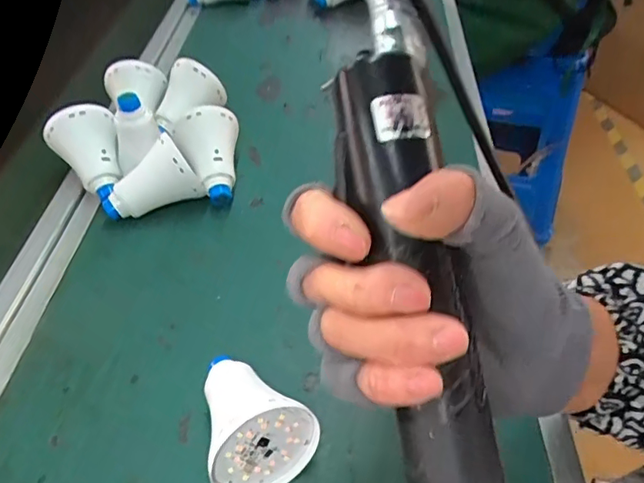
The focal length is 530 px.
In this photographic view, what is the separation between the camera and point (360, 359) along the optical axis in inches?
7.07

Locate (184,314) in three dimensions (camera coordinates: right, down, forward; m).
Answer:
(-0.106, 0.056, 0.406)

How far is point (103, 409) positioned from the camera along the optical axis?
355 millimetres

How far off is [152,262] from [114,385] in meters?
0.12

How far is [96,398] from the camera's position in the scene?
1.183 feet

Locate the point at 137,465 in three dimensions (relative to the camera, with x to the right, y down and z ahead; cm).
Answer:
(-11.4, 13.9, 32.7)

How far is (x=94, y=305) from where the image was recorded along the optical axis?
16.42 inches

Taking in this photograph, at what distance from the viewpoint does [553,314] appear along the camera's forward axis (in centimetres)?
21.2

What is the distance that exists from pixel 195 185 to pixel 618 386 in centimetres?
35.2

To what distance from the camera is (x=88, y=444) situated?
337 millimetres

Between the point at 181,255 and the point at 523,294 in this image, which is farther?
the point at 181,255

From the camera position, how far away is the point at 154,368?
376 mm

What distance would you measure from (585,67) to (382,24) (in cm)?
113.1

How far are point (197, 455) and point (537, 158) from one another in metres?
1.20

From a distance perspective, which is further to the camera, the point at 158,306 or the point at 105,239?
the point at 105,239

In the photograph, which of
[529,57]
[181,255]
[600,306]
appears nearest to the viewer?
[600,306]

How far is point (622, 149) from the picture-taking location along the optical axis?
2.13 m

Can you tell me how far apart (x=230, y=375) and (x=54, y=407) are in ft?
0.41

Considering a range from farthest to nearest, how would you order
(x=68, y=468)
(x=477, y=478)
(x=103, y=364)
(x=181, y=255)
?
1. (x=181, y=255)
2. (x=103, y=364)
3. (x=68, y=468)
4. (x=477, y=478)

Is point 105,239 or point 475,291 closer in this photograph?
point 475,291

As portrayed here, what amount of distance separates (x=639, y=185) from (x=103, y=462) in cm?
205.1

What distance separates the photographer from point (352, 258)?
0.18m

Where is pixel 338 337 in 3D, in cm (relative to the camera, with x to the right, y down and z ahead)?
(0.6, 3.3, 18.1)
